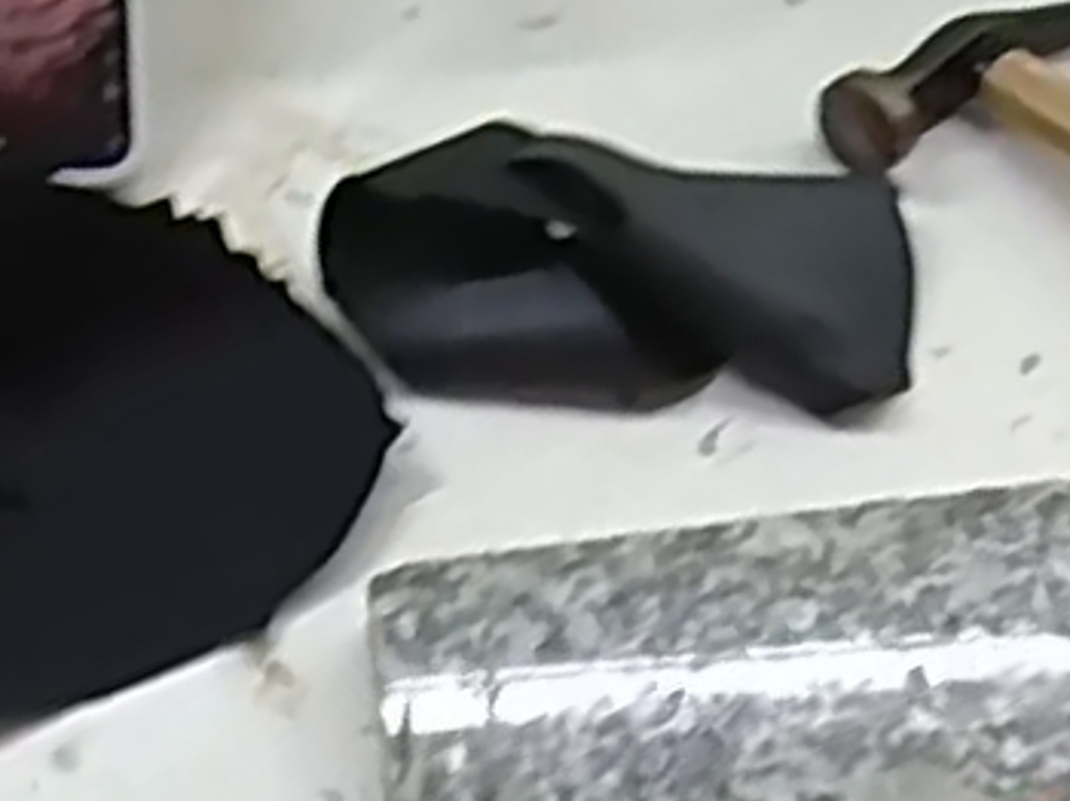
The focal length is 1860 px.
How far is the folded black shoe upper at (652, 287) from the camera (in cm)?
58.4
